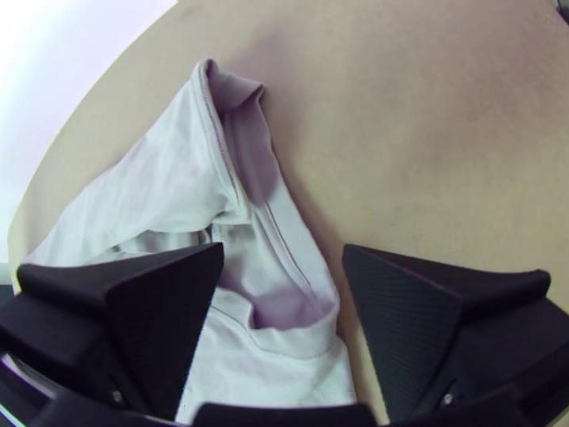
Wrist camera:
the spot at pixel (182, 125) or the spot at pixel (429, 392) in front	The spot at pixel (429, 392)
distance the spot at pixel (353, 308) to the spot at pixel (243, 294)	7.4cm
the spot at pixel (243, 294) z distance from camera	18.0cm
depth at the spot at pixel (391, 208)	14.9cm
distance from camera to the spot at pixel (353, 308)	15.4cm
Euclidean distance the spot at pixel (182, 125) to the spot at pixel (391, 208)	13.5cm
the spot at pixel (348, 104) camera range	16.0cm
